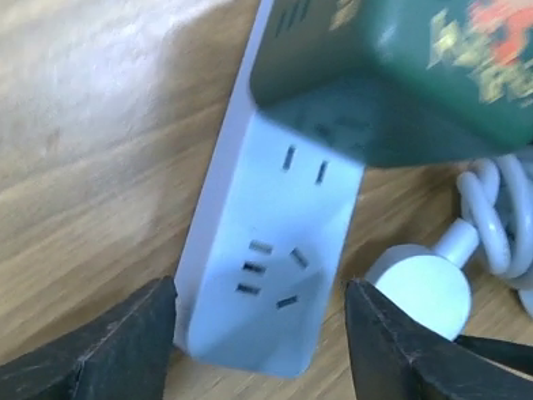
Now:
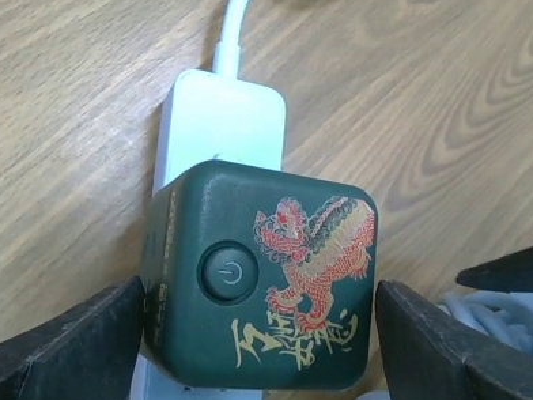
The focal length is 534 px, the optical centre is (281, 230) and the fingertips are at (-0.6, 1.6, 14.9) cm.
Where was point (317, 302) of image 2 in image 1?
[511, 37]
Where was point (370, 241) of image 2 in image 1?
out of view
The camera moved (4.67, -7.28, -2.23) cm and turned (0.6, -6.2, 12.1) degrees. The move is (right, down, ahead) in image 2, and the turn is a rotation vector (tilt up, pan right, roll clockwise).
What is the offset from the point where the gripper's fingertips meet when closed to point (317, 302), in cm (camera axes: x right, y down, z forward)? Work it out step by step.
Match in image 1: (511, 37)
Lens distortion: small
Corrected for the turn = (511, 37) rotated by (-0.6, 6.2, -12.1) degrees = (533, -18)
Parallax in y = -18 - 302 = -320 px
Pixels from centre = -18 - 230 = -248 px
Depth = (focal length * move down - pixels from centre * move ahead) / parallax = (534 * (-7.28) - (-248) * (-2.23)) / (-320) = (-3887.52 - 553.04) / (-320) = -4440.56 / (-320) = 13.9 cm
Right of the camera = (x - centre x) * depth / focal length = (317 - 281) * 13.9 / 534 = 0.9 cm
Down from the camera = (y - centre y) * depth / focal length = (302 - 230) * 13.9 / 534 = 1.9 cm
From the fingertips = (right, down, depth) - fingertips = (0.9, 1.9, 13.9) - (-0.6, 1.6, 14.9) = (1.5, 0.3, -1.0) cm
Would the fingertips close on that exact spot? yes
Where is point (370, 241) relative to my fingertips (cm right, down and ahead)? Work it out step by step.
Match in image 1: out of view, so can't triangulate
Depth by eye: about 14.3 cm
Right of the camera = (x - centre x) * depth / focal length = (370 - 281) * 14.3 / 534 = 2.4 cm
Down from the camera = (y - centre y) * depth / focal length = (241 - 230) * 14.3 / 534 = 0.3 cm
From the fingertips = (right, down, depth) - fingertips = (2.4, 0.3, 14.3) - (-0.6, 1.6, 14.9) = (3.0, -1.3, -0.6) cm
Would the fingertips close on that exact spot? maybe
